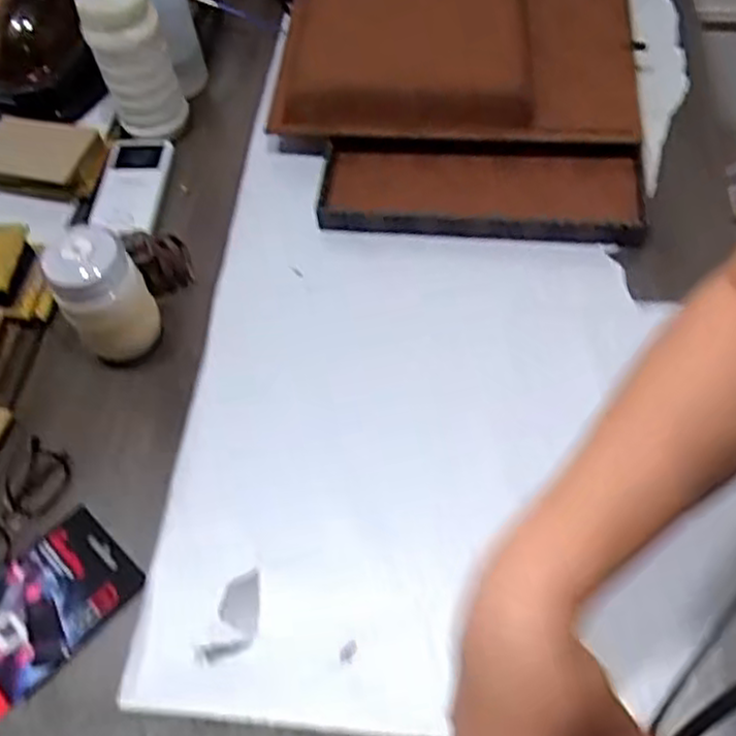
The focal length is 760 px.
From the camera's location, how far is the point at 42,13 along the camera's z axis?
93.2 cm

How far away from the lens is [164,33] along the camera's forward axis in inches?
34.93

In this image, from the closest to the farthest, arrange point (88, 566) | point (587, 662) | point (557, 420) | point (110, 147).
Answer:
point (587, 662) < point (88, 566) < point (557, 420) < point (110, 147)

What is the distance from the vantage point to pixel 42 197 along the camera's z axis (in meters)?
0.867

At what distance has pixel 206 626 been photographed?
2.008 feet

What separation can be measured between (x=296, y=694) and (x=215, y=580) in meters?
0.114

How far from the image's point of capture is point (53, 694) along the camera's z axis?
23.49 inches

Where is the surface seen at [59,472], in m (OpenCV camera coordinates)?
(-0.276, 0.093, 0.693)

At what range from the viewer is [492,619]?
33.0 centimetres

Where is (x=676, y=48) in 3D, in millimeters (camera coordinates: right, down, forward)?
(403, -418, 967)

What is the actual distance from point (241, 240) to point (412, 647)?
1.491ft

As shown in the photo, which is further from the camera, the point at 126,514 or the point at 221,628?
the point at 126,514

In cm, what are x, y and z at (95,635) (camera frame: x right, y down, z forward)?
(-21.8, 21.4, 62.2)

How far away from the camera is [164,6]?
0.872 m

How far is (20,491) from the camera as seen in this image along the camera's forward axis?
0.678m

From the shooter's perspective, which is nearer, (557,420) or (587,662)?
(587,662)

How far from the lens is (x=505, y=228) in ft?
2.658

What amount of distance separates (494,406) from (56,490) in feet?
1.363

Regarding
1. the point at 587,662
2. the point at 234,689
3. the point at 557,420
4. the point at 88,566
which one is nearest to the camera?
the point at 587,662

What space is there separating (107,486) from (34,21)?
617mm

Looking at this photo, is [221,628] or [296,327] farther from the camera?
[296,327]

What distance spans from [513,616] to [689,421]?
123 millimetres

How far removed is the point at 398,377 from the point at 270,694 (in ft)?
1.020
